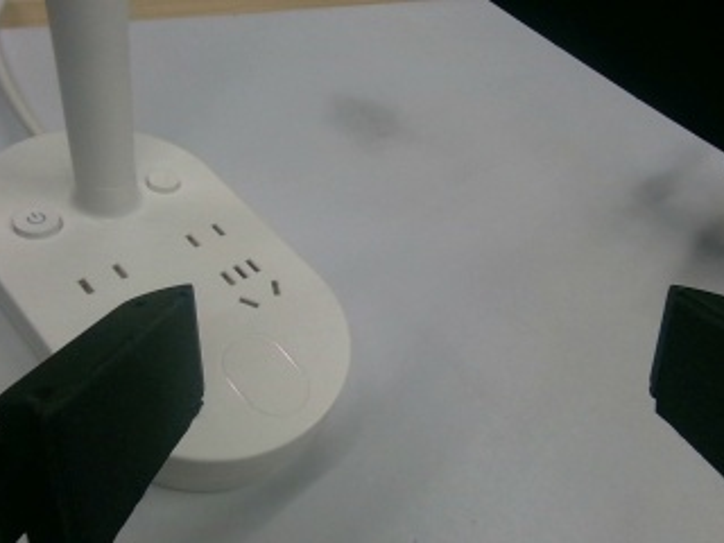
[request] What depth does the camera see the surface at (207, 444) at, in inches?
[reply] Approx. 6.3 inches.
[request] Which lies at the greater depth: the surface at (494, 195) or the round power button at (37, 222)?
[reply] The surface at (494, 195).
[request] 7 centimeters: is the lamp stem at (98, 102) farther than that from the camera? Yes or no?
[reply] Yes.
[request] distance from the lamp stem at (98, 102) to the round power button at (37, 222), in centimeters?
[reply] Approx. 5.6 centimeters.
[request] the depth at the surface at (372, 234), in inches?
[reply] Approx. 11.5 inches.
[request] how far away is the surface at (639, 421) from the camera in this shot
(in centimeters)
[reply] Approx. 25.7 centimeters.
